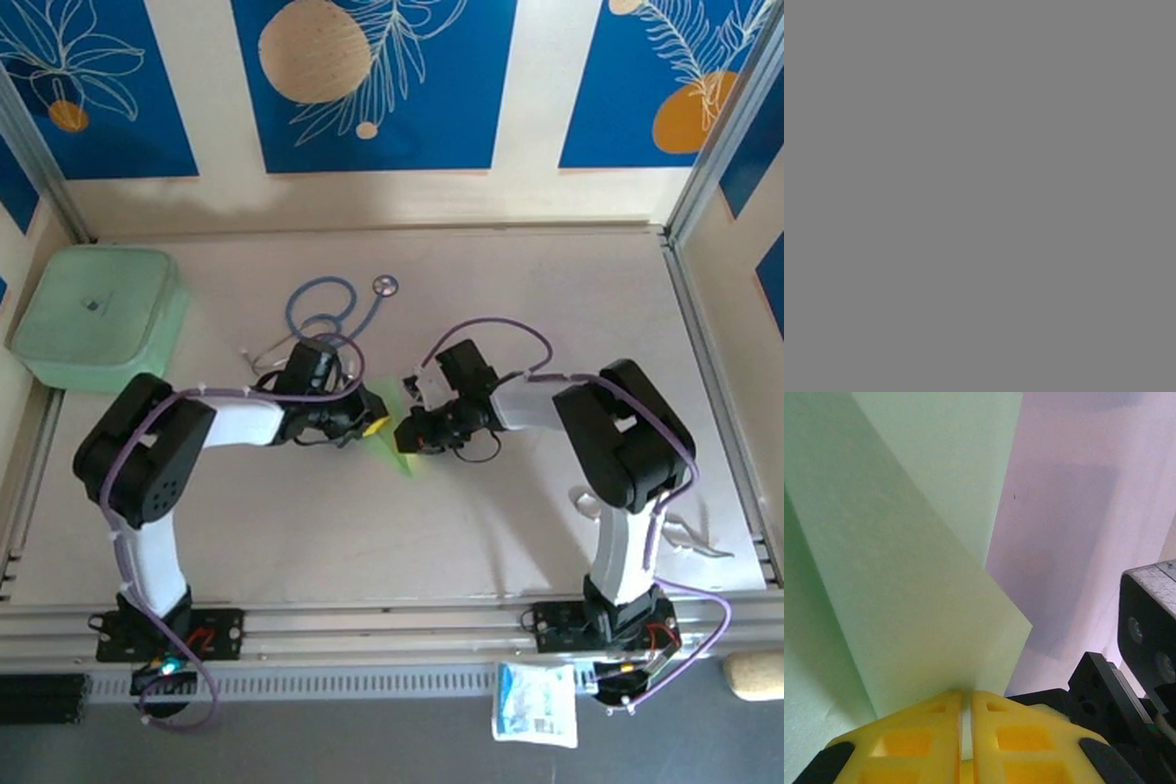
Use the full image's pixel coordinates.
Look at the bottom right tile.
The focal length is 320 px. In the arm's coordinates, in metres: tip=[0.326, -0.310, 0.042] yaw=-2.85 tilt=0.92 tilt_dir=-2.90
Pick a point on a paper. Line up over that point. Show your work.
Paper: at (904, 597)
Where the gripper would land: (948, 696)
Error right in the picture ≈ -0.006 m
Error up in the picture ≈ 0.035 m
Picture right, in the arm's axes = (cos(yaw), sin(yaw)) = (cos(-2.85), sin(-2.85)) = (-0.958, -0.287)
Picture up, in the arm's axes = (-sin(yaw), cos(yaw)) = (0.287, -0.958)
Move = error right × picture right + error up × picture up = -0.006 × (-0.958, -0.287) + 0.035 × (0.287, -0.958) = (0.016, -0.032) m
New position = tip + move = (0.326, -0.310) + (0.016, -0.032) = (0.342, -0.342) m
Length of the move = √(0.016² + (-0.032)²) = 0.036 m
Already lined up (within 0.02 m)? 0.036 ≥ 0.02, so no
